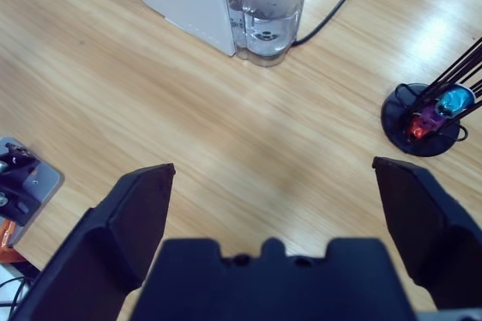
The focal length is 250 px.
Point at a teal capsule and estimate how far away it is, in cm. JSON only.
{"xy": [454, 101], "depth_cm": 26.4}
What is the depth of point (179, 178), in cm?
34.1
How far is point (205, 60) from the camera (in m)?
0.379
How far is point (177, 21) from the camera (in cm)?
37.8
